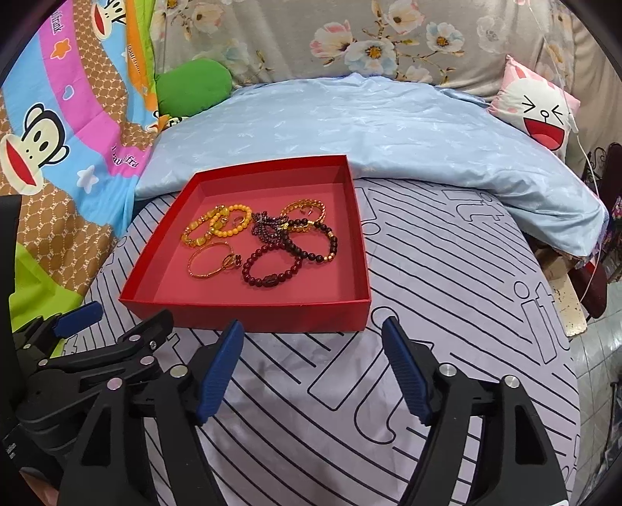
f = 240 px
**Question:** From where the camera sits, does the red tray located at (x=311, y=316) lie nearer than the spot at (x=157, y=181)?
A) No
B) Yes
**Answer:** B)

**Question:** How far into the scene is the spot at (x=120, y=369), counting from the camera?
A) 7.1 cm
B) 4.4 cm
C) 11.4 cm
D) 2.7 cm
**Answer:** A)

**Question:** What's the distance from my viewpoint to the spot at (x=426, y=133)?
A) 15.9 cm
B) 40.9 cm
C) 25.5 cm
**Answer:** B)

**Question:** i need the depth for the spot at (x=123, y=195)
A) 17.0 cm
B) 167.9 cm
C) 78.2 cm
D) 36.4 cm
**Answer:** D)

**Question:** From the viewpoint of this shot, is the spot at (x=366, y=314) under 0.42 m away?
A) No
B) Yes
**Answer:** B)

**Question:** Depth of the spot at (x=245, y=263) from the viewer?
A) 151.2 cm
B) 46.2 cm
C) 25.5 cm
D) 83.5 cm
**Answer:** C)

